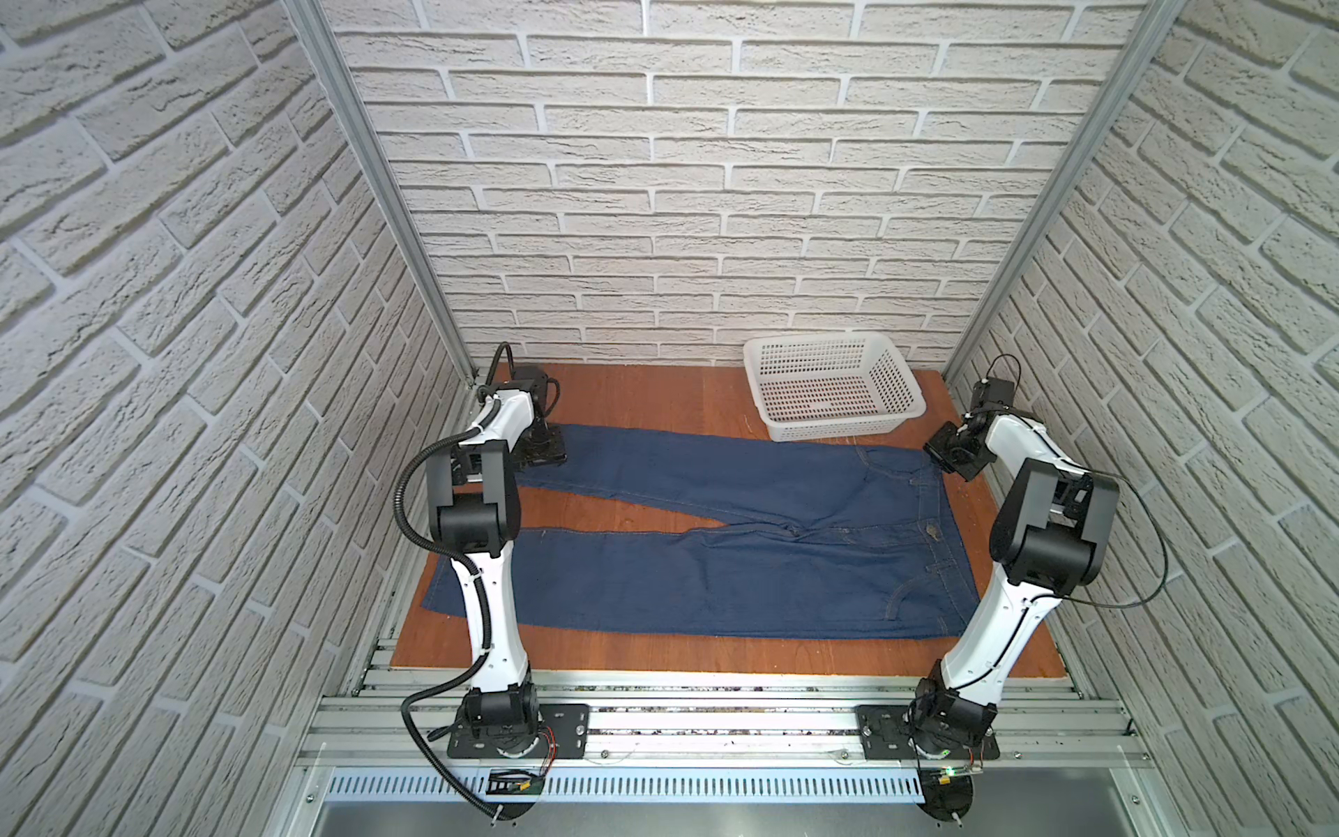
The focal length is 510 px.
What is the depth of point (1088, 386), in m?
0.855
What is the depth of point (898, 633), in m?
0.840
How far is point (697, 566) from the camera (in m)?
0.924
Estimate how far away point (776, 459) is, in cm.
109.6
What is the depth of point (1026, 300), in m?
1.025
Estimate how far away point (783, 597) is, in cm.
89.4
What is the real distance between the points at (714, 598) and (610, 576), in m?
0.192
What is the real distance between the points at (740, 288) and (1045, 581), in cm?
77.5
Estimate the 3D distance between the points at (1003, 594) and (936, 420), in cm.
65.3
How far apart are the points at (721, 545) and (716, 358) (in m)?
0.499
